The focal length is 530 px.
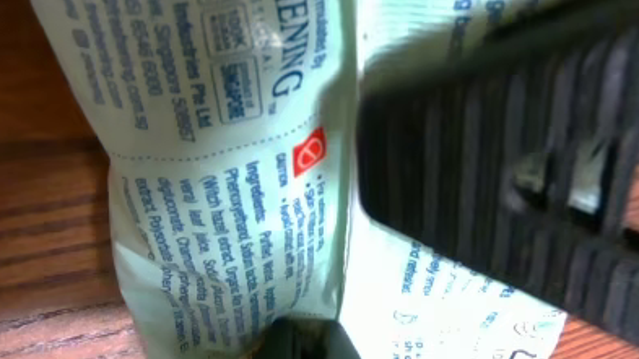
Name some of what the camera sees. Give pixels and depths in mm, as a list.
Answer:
- packet [223, 111]: 71 mm

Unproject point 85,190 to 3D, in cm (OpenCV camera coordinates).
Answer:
(-3.5, 0.2, 7.9)

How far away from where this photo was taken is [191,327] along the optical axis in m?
0.091

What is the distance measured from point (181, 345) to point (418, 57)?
0.063 metres

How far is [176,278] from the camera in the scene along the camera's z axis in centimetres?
8.4

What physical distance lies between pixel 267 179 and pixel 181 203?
0.043 feet

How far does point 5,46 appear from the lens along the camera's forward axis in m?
0.066

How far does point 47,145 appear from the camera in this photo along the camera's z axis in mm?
74

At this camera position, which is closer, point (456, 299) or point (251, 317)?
point (251, 317)

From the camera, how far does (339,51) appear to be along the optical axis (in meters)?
0.071

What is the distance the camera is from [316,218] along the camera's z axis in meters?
0.086

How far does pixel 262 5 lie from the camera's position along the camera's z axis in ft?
0.212

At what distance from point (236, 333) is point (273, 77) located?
0.157ft

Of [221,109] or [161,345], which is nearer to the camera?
[221,109]

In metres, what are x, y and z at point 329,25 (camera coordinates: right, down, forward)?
(0.001, -0.020, 0.068)

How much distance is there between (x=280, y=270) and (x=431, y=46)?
43 millimetres

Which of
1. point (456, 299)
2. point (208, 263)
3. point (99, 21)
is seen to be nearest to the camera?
point (99, 21)

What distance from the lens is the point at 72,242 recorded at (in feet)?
0.267
